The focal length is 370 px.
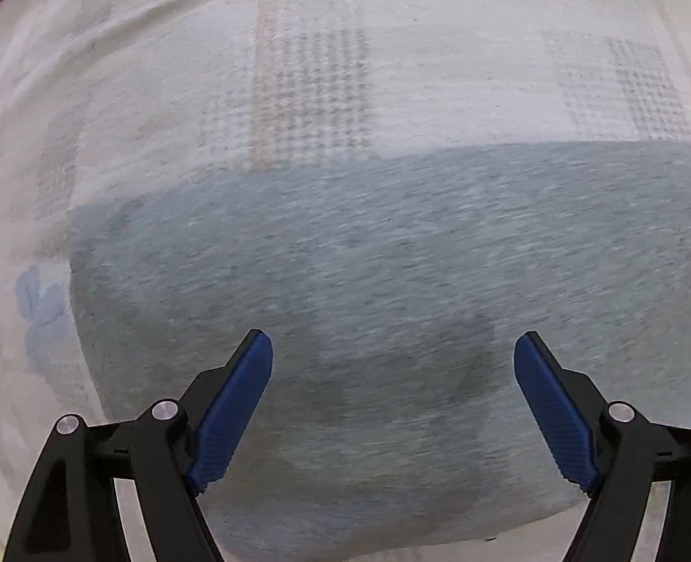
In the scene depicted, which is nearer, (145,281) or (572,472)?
(572,472)

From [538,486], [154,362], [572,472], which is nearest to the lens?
[572,472]

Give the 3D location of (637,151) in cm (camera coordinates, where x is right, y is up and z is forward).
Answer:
(16.7, 7.0, 15.6)

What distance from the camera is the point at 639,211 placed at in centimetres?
15.8

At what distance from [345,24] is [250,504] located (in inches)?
11.35

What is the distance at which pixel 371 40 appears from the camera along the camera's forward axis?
0.18 meters

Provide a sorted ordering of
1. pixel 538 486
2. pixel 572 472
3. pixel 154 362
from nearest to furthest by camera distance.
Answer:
pixel 572 472
pixel 538 486
pixel 154 362

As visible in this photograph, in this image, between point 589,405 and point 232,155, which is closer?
point 589,405

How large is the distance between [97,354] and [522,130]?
0.29m

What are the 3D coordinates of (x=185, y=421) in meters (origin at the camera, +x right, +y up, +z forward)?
(-0.039, -0.034, 0.079)

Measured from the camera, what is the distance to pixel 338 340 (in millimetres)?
178

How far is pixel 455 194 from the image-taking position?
0.560 feet

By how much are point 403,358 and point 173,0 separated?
29.3 centimetres

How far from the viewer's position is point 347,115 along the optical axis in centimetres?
18.3

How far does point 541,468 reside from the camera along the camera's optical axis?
16.1cm

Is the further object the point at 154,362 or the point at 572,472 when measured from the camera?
the point at 154,362

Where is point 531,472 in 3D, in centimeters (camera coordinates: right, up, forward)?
(9.3, -10.5, 16.1)

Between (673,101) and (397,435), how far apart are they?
276 mm

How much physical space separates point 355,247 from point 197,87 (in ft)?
0.47

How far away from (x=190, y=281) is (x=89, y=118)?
6.26 inches

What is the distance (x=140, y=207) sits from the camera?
0.19 m

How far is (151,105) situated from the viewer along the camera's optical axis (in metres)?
0.20

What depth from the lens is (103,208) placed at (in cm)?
19.9
